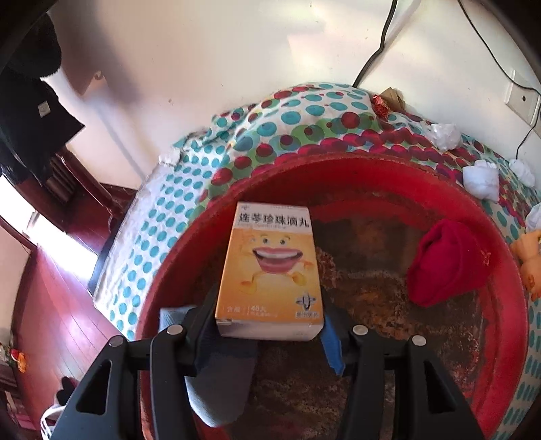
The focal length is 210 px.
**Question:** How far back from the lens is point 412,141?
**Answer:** 21.2 centimetres.

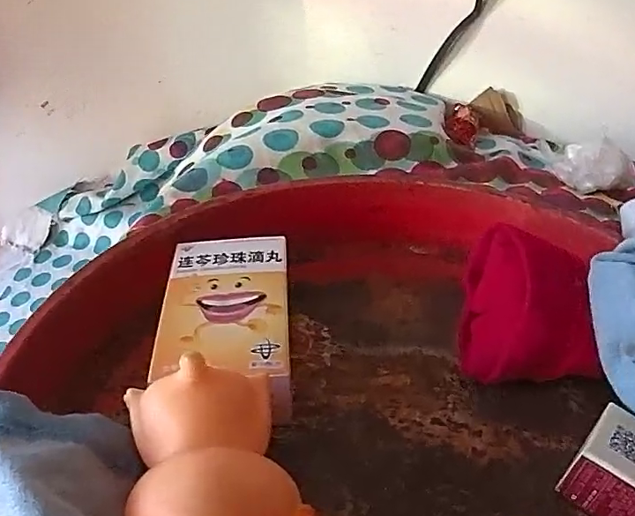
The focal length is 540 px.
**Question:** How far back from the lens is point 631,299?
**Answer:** 16.0 centimetres.

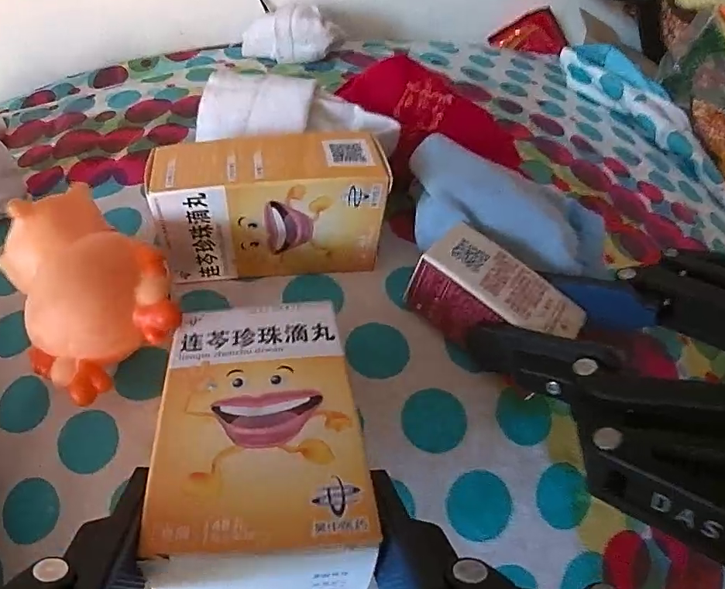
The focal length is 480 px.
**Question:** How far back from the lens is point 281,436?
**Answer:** 10.5 centimetres.

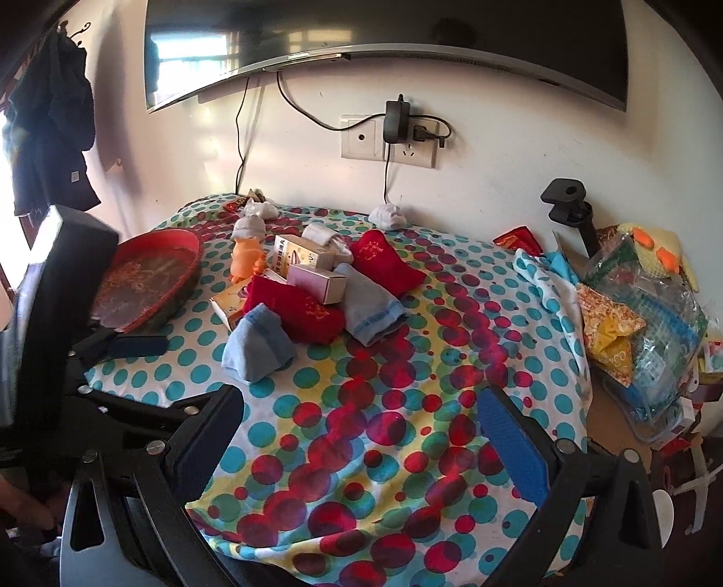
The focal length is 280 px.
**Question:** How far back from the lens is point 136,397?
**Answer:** 21.5 centimetres.

